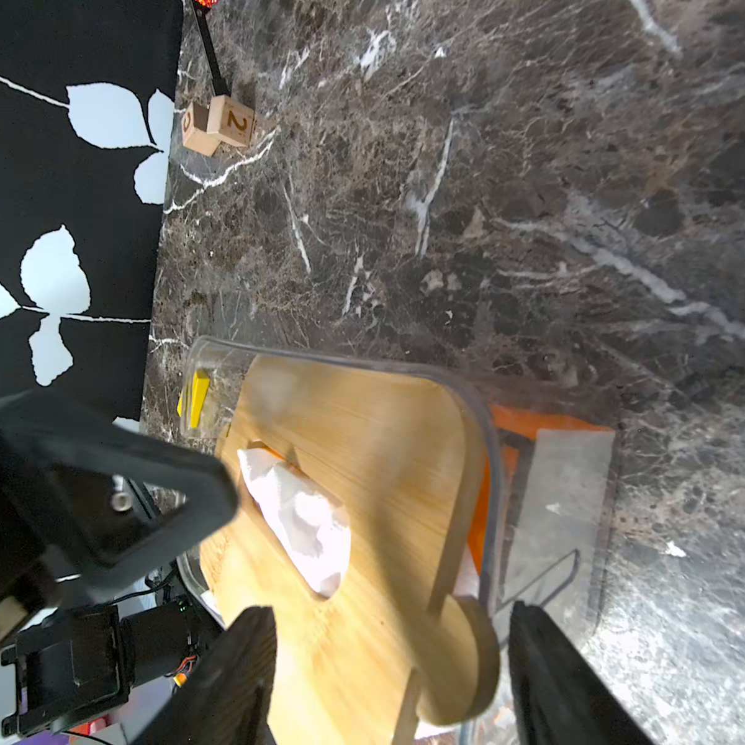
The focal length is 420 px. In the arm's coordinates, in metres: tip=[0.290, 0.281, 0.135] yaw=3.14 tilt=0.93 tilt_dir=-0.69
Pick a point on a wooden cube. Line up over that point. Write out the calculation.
Wooden cube: pixel (231, 120)
Spot straight below the gripper: (410, 611)
Gap right in the picture: about -0.290 m
Gap up in the picture: about 0.295 m
Picture right, in the arm's axes = (cos(yaw), sin(yaw)) = (cos(3.14), sin(3.14)) = (-1.000, 0.002)
Picture up, in the arm's axes = (-sin(yaw), cos(yaw)) = (-0.002, -1.000)
Move = gap right * picture right + gap up * picture up = -0.290 * (-1.000, 0.002) + 0.295 * (-0.002, -1.000) = (0.289, -0.296) m
Target = tip + move = (0.290, 0.281) + (0.289, -0.296) = (0.579, -0.015) m
Distance to move = sqrt(0.289^2 + (-0.296)^2) = 0.414 m
Lined up before the move (within 0.02 m)? 0.414 >= 0.02, so no
